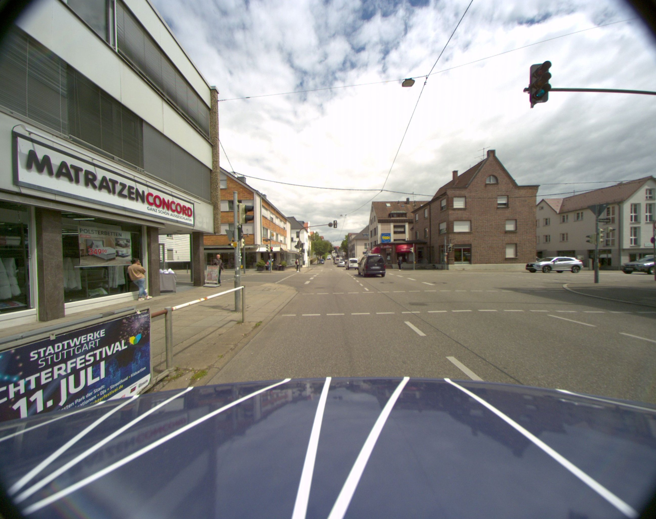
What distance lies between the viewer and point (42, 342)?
4.61 meters

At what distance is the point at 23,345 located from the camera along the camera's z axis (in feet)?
14.6

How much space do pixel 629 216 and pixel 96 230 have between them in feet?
152

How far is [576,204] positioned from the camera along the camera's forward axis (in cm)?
3201

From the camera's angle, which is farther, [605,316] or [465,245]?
[465,245]

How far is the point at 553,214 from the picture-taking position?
34509 mm

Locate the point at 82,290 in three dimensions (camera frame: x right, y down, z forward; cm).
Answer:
(-787, 90, 734)

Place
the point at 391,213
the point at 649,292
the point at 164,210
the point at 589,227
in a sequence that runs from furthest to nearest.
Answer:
the point at 391,213, the point at 589,227, the point at 649,292, the point at 164,210

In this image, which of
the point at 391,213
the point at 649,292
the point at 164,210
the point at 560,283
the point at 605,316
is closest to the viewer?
the point at 605,316

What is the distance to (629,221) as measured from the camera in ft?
86.4

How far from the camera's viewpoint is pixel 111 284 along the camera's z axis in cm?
842

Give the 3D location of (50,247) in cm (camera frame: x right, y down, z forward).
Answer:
(-682, -36, 563)

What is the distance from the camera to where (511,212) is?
27.9 metres

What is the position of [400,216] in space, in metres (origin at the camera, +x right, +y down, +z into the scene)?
(15.74, -9.98, 50.98)

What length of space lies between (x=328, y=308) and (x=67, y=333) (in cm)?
646

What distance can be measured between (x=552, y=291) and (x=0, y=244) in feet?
64.6

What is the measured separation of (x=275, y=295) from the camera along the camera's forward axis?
10.8 m

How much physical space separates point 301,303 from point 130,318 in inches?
204

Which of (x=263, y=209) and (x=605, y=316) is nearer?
(x=605, y=316)

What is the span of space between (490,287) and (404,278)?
637cm

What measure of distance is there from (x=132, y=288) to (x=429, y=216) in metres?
34.6

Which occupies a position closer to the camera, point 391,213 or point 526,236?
point 526,236

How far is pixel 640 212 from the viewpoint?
26296 millimetres
